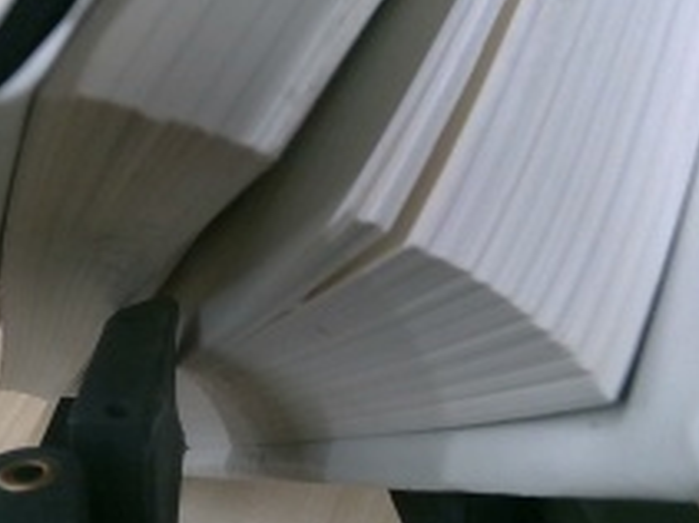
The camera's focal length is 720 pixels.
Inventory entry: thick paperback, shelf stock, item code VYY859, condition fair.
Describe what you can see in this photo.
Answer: A thick object made of many pale sheets lies open, seen close up and slightly blurry. A black gripper part reaches in at the lower left, near the fold in the middle. Patches of a light wood-coloured surface show along the bottom.
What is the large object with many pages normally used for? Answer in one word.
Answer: Reading
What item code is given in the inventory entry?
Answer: Item code VYY859
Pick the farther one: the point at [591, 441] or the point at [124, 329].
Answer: point at [124, 329]
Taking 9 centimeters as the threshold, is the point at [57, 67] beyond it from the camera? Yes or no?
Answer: no
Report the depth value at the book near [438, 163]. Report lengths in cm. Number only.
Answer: 6.6
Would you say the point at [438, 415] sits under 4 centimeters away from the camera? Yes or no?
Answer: no
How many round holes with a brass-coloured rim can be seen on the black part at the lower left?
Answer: There is one brass-rimmed hole.
